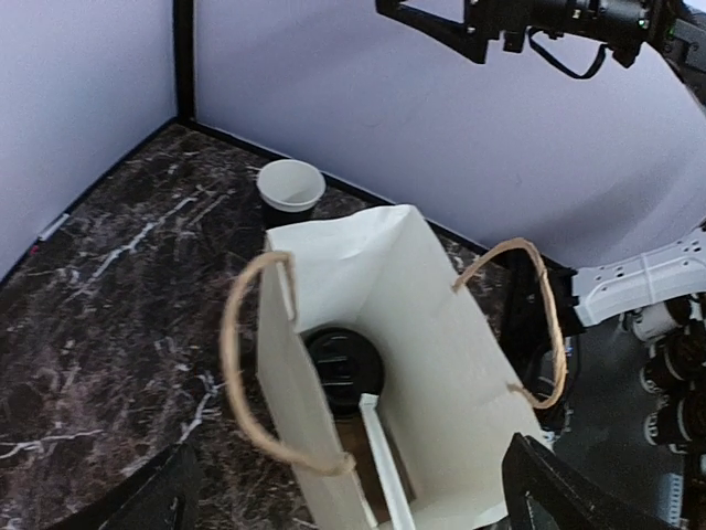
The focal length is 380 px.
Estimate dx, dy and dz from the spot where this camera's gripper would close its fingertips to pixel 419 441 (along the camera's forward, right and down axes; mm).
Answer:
(218, 65, 102)

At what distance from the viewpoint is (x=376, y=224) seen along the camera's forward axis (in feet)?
0.878

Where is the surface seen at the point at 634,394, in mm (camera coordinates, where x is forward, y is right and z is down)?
(527, 537, 236)

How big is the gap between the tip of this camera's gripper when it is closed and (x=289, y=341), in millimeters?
128

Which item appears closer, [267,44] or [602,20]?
[602,20]

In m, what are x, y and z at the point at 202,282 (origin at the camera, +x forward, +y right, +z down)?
(0.496, -0.194, 0.021)

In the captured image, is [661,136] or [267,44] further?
[267,44]

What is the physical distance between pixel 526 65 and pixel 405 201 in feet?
1.137

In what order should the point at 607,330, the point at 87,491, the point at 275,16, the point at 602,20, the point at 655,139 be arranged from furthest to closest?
the point at 607,330 → the point at 275,16 → the point at 655,139 → the point at 87,491 → the point at 602,20

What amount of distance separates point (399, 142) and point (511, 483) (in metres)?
0.608

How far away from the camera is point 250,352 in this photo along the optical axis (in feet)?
1.495

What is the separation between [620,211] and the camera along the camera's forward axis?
1.731 feet

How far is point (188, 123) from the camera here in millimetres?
702

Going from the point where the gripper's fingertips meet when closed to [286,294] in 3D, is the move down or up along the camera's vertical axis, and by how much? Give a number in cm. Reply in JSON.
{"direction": "up", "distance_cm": 3.8}

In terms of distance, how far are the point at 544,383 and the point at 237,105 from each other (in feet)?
2.442

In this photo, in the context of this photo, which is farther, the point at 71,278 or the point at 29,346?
the point at 71,278

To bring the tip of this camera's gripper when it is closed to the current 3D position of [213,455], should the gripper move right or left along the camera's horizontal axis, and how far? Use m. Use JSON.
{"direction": "left", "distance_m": 0.150}

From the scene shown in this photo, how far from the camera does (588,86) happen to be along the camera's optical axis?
0.421m

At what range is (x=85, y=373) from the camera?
1.263 ft

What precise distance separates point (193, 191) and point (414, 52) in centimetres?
41.3

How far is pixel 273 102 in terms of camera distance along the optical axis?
0.659 metres

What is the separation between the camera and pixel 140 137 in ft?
2.113

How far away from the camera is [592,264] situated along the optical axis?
62.8 cm

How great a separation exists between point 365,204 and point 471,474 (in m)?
0.481

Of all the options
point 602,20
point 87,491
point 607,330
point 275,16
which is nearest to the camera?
point 602,20

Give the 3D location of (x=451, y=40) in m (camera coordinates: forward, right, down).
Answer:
(0.207, 0.069, -0.145)

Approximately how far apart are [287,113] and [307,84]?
7.8cm
